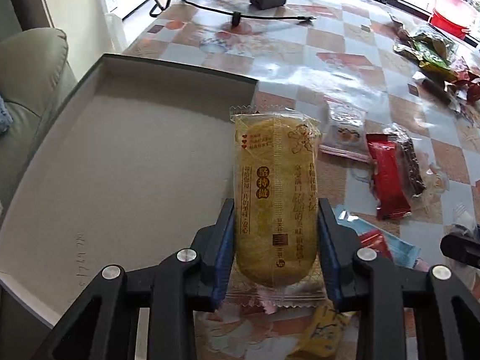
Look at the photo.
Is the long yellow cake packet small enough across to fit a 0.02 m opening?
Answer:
No.
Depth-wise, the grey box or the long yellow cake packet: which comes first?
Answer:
The long yellow cake packet.
